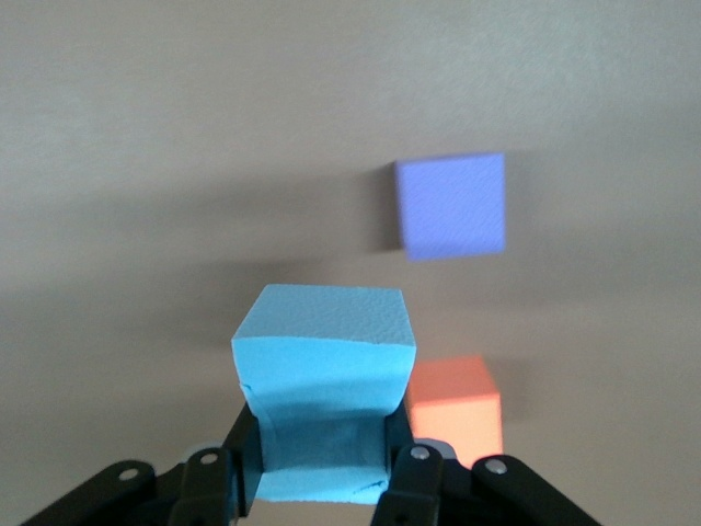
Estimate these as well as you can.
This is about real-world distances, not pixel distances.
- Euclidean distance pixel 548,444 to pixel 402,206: 27 cm.
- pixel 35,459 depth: 40 cm.
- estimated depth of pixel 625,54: 28 cm.
